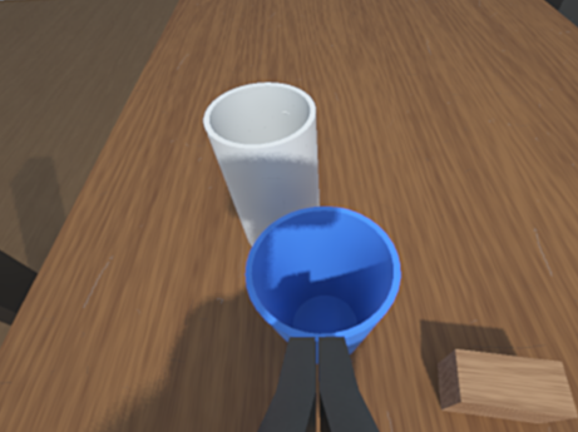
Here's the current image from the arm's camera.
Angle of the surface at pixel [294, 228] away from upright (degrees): 7
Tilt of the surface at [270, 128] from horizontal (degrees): 90
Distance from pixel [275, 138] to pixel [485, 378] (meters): 0.207
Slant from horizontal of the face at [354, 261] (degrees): 83
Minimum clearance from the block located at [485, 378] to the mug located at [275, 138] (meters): 0.129
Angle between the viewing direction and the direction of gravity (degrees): 40
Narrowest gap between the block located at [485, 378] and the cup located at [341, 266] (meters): 0.048
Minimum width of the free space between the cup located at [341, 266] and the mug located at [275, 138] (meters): 0.029
